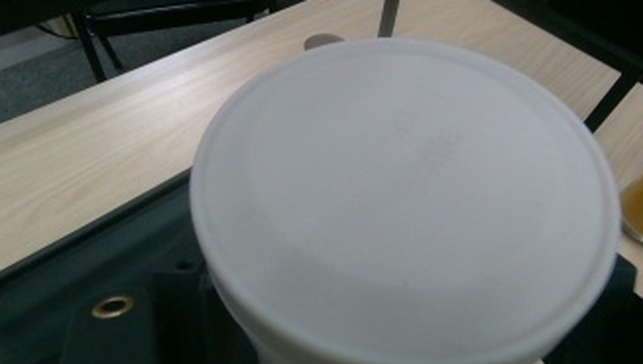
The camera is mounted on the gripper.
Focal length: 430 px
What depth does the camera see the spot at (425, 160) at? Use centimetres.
7.1 cm
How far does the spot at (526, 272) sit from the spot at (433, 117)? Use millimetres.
32 mm
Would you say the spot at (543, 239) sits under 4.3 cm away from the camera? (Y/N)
N
